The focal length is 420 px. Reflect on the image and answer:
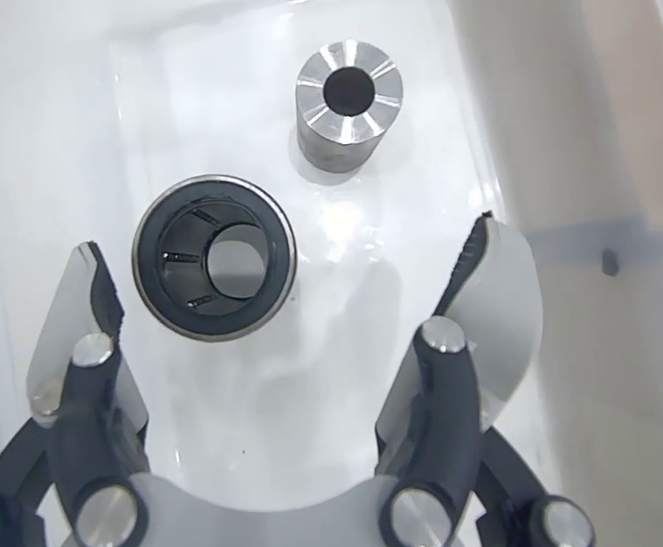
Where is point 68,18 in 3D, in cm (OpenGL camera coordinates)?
(-11.9, 11.4, -16.2)

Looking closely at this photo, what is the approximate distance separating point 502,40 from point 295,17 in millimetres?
95

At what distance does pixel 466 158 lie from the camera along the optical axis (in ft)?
0.644

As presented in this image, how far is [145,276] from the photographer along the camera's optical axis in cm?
12.3

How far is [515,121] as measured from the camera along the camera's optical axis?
6.87 inches

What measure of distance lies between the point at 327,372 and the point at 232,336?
0.080m

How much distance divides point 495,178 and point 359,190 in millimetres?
63

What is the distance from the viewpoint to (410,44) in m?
0.193

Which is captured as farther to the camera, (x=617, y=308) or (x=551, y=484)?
(x=551, y=484)

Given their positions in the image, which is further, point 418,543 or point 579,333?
point 579,333

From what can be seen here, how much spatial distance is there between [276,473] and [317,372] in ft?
0.163

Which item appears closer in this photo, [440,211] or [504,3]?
[504,3]

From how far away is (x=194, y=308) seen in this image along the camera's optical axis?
0.129 metres

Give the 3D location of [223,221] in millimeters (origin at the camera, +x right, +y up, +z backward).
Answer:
(-42, 20, -154)

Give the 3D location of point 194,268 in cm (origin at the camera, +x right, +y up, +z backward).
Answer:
(-5.4, 0.2, -15.7)

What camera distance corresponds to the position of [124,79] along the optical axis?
0.609ft

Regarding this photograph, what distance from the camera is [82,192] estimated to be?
6.64 inches

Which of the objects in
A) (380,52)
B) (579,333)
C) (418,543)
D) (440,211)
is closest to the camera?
(418,543)

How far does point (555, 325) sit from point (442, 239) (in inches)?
2.28

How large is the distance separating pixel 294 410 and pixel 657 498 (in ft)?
0.442

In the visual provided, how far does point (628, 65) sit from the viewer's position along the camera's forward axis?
0.116m

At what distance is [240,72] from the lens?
0.621 feet

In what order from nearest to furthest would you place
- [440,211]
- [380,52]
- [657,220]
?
[657,220] → [380,52] → [440,211]
